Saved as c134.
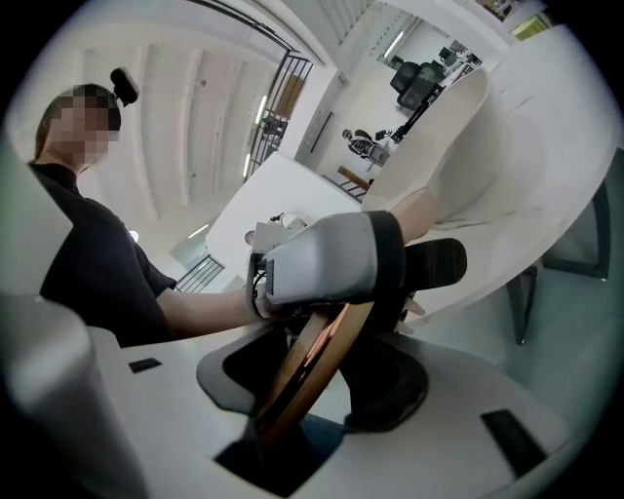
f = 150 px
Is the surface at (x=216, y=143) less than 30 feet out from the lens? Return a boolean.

True

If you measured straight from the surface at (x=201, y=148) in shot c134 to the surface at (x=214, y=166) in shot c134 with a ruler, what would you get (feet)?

That's roughly 3.5 feet.

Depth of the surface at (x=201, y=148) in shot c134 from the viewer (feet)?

Depth: 12.8 feet.

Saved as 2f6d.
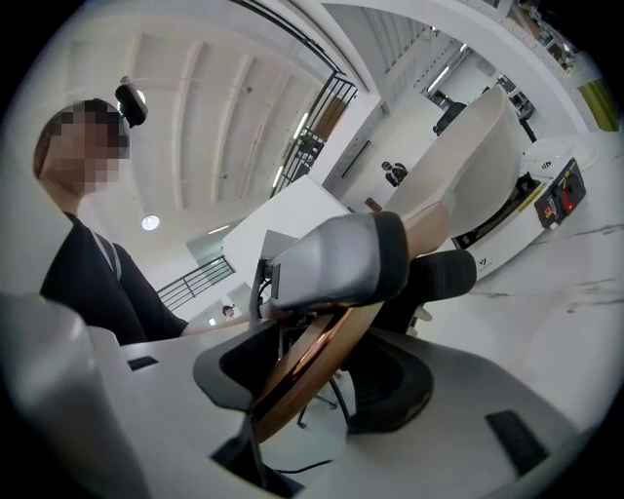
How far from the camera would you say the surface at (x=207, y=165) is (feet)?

I'd say 13.6 feet.

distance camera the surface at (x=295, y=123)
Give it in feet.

Maybe 16.1 feet.

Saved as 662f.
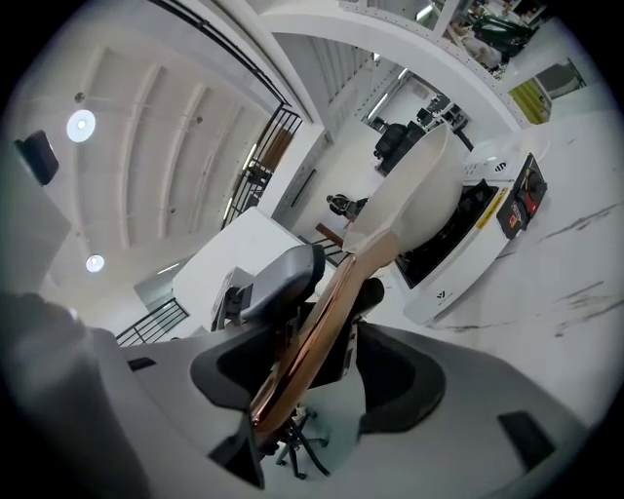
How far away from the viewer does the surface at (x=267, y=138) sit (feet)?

About 9.7 feet.

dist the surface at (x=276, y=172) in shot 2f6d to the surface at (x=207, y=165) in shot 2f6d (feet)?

It comes to 10.6 feet.

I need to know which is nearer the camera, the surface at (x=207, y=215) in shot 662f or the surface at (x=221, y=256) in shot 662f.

The surface at (x=221, y=256) in shot 662f is nearer the lens.

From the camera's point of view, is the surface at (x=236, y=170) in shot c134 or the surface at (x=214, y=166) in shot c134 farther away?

I think the surface at (x=236, y=170) in shot c134.

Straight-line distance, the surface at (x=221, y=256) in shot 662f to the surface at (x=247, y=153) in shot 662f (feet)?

The distance is about 17.8 feet.

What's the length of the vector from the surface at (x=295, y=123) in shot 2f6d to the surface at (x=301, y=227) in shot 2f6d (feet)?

About 18.3 feet.

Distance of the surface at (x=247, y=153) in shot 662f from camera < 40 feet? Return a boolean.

True

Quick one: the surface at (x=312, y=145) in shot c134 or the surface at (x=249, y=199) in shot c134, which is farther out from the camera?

The farther one is the surface at (x=312, y=145) in shot c134.

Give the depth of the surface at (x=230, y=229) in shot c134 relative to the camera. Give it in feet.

About 10.4 feet from the camera.

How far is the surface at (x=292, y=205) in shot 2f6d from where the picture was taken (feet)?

That's 7.3 feet.

